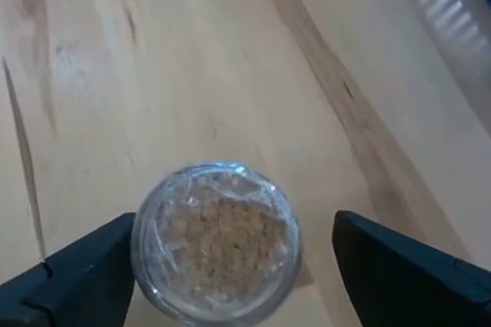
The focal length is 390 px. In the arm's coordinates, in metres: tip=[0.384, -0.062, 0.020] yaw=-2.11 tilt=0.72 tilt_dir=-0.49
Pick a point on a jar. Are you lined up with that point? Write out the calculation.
Jar: pixel (216, 247)
Spot straight below the gripper: (245, 232)
Gap right in the picture ≈ -0.007 m
Gap up in the picture ≈ -0.009 m
Picture right, in the arm's axes = (cos(yaw), sin(yaw)) = (cos(-2.11), sin(-2.11)) = (-0.513, -0.858)
Picture up, in the arm's axes = (-sin(yaw), cos(yaw)) = (0.858, -0.513)
Move = gap right × picture right + gap up × picture up = -0.007 × (-0.513, -0.858) + (-0.009) × (0.858, -0.513) = (-0.004, 0.011) m
Target = tip + move = (0.384, -0.062) + (-0.004, 0.011) = (0.380, -0.051) m
Distance to move = √((-0.004)² + 0.011²) = 0.012 m
Lined up (within 0.02 m)? 0.012 < 0.02, so yes
